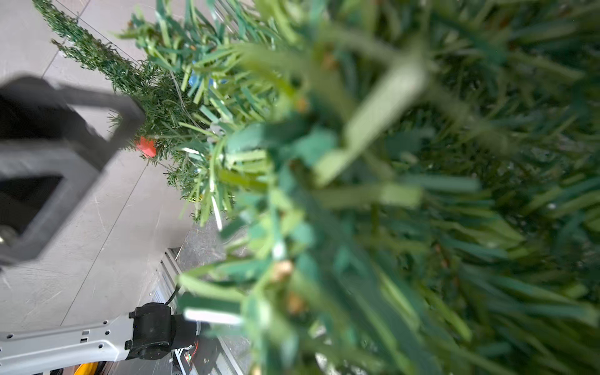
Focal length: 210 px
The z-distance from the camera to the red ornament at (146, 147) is 336 millimeters.
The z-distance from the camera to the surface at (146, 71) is 287 millimeters.
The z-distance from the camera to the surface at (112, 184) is 578 millimeters.
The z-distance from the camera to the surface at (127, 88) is 287 millimeters.
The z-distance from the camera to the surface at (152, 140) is 321 millimeters.
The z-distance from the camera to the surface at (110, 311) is 653 millimeters.
